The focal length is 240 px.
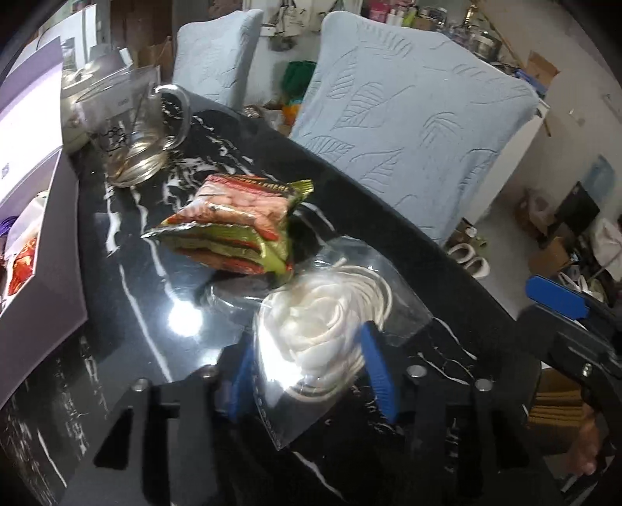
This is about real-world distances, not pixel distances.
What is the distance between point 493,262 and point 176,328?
65.50 inches

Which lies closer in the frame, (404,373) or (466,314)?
(404,373)

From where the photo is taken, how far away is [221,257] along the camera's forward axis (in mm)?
110

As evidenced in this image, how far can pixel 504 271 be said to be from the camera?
1182 mm

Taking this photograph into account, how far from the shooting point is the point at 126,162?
0.16m

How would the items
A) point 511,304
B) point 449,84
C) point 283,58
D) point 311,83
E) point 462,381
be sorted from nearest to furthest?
point 462,381
point 449,84
point 311,83
point 511,304
point 283,58

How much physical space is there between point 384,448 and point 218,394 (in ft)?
0.31

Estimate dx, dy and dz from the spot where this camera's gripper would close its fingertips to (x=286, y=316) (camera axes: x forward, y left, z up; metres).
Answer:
(-0.013, 0.011, 0.008)

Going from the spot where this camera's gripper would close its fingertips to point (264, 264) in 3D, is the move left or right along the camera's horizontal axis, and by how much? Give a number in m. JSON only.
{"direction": "left", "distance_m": 0.019}

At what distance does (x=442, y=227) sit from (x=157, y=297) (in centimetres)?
42.1

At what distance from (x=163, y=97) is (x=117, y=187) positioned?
349 mm

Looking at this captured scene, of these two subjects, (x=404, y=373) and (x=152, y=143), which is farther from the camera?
(x=152, y=143)

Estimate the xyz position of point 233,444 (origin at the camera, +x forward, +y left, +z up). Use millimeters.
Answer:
(90, 38, -92)

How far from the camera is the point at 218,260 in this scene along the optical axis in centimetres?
11.2

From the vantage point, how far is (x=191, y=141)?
233mm

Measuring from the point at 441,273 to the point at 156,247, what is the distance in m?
0.22

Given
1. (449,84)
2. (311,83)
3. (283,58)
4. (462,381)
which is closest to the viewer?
(462,381)

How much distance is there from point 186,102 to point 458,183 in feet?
1.31

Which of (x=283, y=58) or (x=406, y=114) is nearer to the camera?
(x=406, y=114)

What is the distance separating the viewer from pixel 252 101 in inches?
65.51

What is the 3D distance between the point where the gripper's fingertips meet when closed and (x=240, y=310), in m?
0.04

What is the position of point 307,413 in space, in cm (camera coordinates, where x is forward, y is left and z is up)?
(10.2, 0.1, -7.5)

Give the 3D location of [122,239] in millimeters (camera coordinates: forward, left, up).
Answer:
(149, 151, 19)

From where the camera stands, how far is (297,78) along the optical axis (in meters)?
1.48

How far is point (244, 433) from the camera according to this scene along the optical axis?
0.10m

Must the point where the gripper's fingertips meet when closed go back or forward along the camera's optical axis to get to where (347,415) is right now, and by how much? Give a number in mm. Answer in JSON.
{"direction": "back", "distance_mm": 24}

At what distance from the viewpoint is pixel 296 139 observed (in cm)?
48.0
